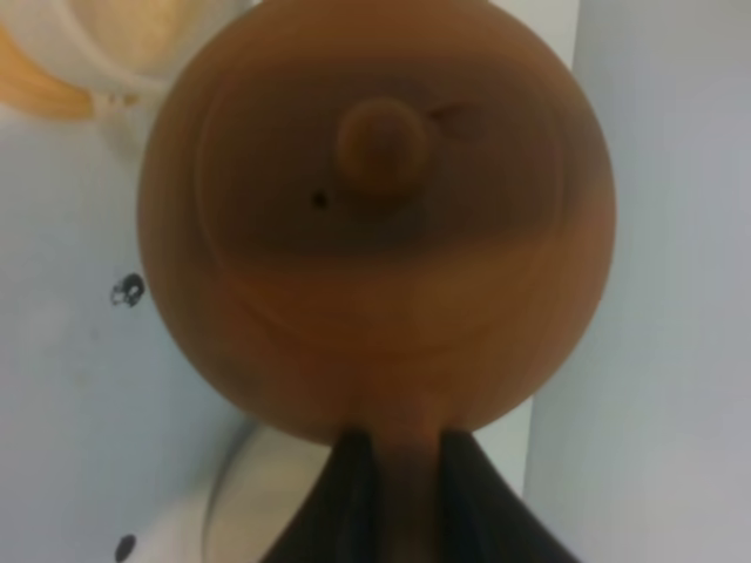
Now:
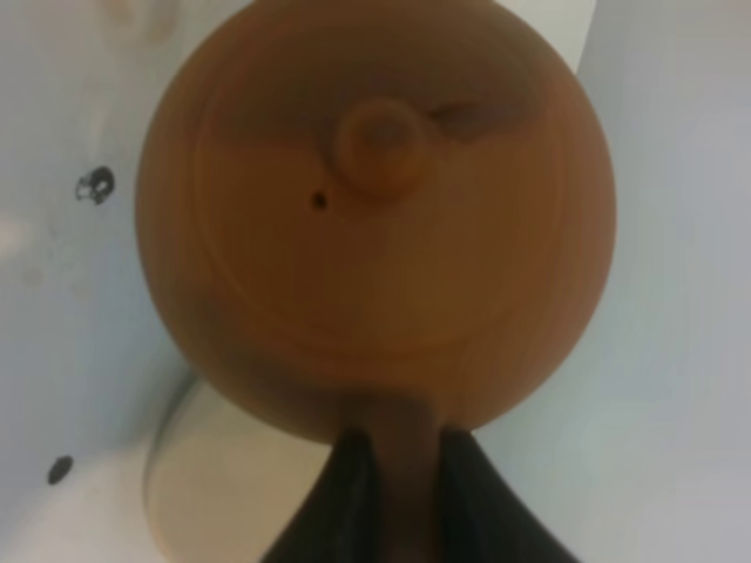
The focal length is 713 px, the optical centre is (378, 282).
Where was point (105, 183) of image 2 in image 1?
[136, 287]
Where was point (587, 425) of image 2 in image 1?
[636, 452]
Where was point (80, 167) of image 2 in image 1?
[111, 277]
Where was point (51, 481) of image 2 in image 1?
[118, 559]
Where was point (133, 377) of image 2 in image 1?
[180, 455]
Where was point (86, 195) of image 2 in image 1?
[120, 300]
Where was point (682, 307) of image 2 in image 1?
[708, 324]
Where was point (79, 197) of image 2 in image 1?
[114, 302]
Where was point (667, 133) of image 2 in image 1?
[663, 159]
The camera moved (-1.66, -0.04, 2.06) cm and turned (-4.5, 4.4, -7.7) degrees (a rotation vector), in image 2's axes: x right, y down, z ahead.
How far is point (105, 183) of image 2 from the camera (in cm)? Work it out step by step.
Match in image 1: (136, 287)
Lens distortion: small
Corrected for the turn = (136, 287) rotated by (4.5, -4.4, 7.7) degrees = (77, 193)
Parallax in x = 77 − 105 = -28 px
Pixels from centre = 77 − 378 = -301 px
Depth = (focal length × move right − pixels from centre × move ahead) ÷ parallax = (713 × (-1.66) − (-301) × 2.06) ÷ (-28) = (-1183.58 − (-620.06)) ÷ (-28) = -563.52 ÷ (-28) = 20.1 cm
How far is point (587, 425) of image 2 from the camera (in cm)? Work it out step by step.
Match in image 1: (636, 452)
Lens distortion: small
Corrected for the turn = (636, 452) rotated by (4.5, -4.4, 7.7) degrees = (552, 419)
Parallax in x = 552 − 587 = -35 px
Pixels from centre = 552 − 378 = 174 px
Depth = (focal length × move right − pixels from centre × move ahead) ÷ parallax = (713 × (-1.66) − 174 × 2.06) ÷ (-35) = (-1183.58 − 358.44) ÷ (-35) = -1542.02 ÷ (-35) = 44.1 cm
